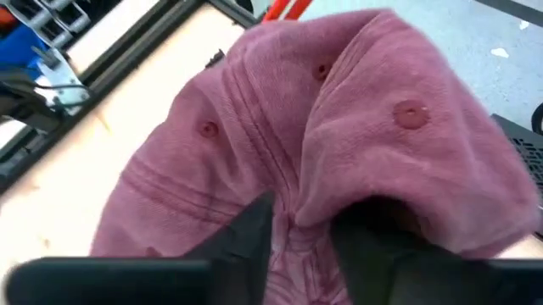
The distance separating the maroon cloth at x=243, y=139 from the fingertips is 1.5 inches.
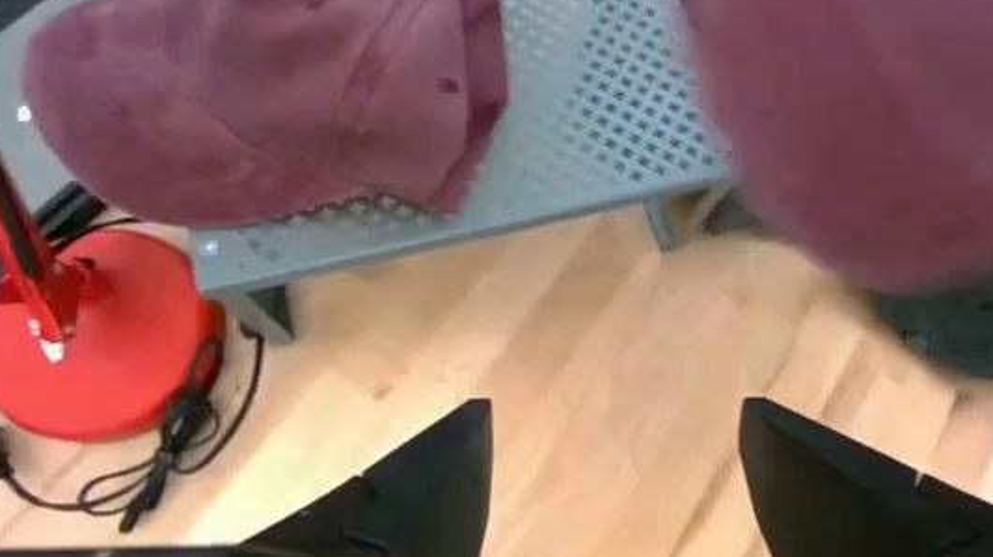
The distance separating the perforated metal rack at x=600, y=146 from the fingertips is 11.3 inches.
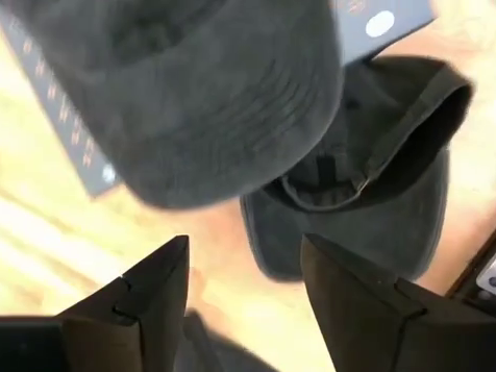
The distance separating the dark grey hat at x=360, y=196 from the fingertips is 8.3 inches.
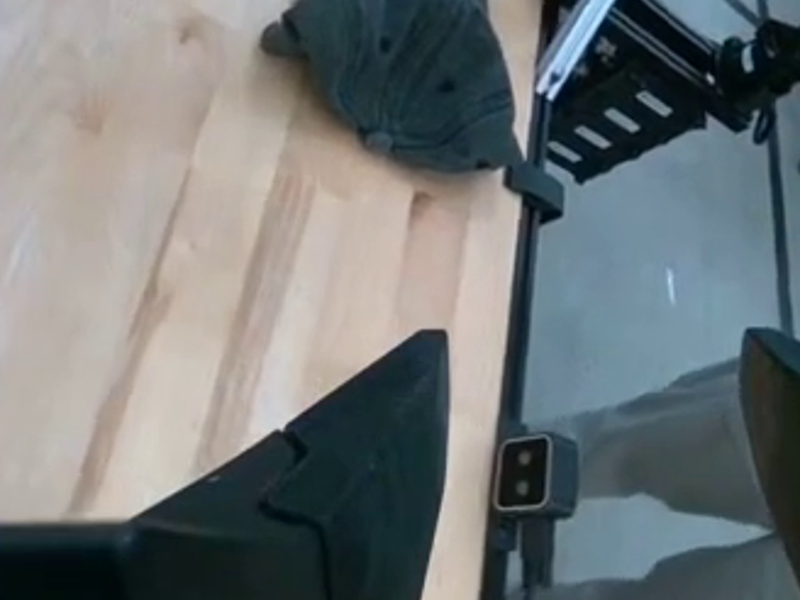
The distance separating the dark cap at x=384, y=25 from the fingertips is 17.2 inches.
